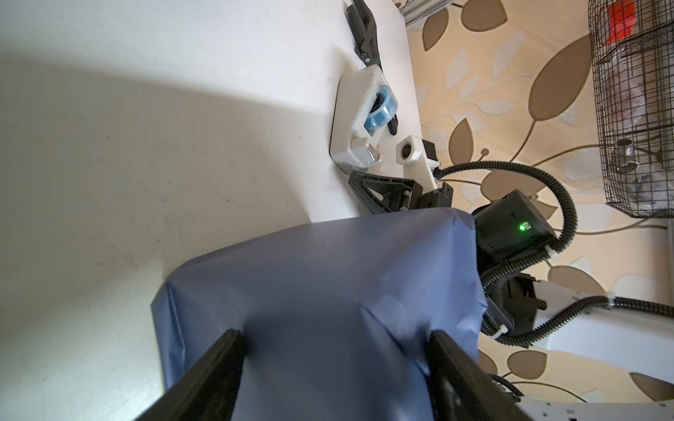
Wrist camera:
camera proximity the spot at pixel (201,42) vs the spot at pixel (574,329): The spot at pixel (201,42).
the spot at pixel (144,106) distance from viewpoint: 12.9 cm.
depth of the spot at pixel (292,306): 8.5 cm.
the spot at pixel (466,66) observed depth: 56.6 cm.
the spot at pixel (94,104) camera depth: 11.3 cm.
